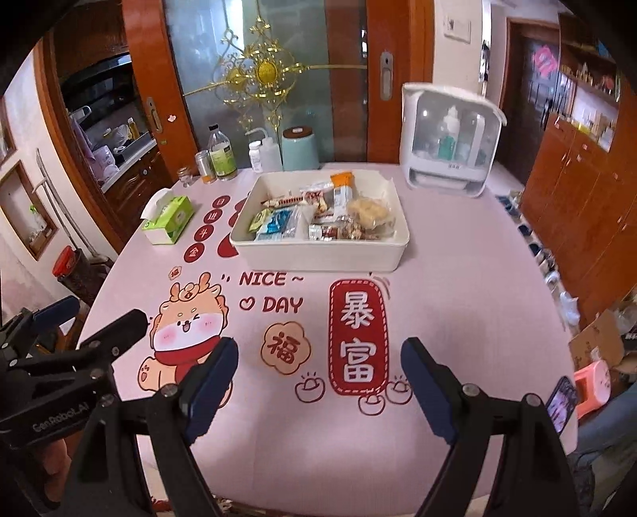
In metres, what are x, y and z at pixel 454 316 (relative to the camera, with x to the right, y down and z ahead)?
(0.240, 0.075, 0.379)

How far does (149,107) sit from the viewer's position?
1.880 ft

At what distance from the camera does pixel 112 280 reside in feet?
1.606

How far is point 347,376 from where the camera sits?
1.101 feet

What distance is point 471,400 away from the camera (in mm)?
69

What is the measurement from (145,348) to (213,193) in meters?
0.512

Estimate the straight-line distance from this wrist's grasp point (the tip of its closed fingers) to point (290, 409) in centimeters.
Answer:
24.3

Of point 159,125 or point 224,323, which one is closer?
point 224,323

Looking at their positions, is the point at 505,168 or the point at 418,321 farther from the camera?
the point at 505,168

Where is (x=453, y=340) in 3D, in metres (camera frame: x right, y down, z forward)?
(0.225, 0.111, 0.352)

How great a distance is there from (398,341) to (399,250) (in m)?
0.149

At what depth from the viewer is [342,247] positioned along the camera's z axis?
39.5cm

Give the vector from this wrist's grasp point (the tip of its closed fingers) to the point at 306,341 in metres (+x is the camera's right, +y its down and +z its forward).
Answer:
(-0.021, 0.071, 0.246)

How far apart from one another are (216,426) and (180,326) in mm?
203

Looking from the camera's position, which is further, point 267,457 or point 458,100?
point 458,100

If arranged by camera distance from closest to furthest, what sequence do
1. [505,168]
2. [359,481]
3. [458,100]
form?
1. [359,481]
2. [458,100]
3. [505,168]

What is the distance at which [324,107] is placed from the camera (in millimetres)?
633

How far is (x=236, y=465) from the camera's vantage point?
252 millimetres

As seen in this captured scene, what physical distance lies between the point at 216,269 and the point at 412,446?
0.483 meters

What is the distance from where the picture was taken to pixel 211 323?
40.4 centimetres

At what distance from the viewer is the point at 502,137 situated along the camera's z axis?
2.149 m

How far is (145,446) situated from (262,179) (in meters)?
0.623

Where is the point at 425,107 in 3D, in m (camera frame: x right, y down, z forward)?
(0.255, -0.400, 0.442)

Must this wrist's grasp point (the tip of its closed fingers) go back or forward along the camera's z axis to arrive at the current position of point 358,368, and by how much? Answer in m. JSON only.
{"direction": "forward", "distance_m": 0.213}

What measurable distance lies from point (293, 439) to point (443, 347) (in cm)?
27.1

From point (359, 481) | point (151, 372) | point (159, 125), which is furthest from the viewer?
point (159, 125)

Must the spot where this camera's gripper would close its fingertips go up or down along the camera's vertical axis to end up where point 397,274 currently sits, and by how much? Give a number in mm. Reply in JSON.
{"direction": "up", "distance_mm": 35}
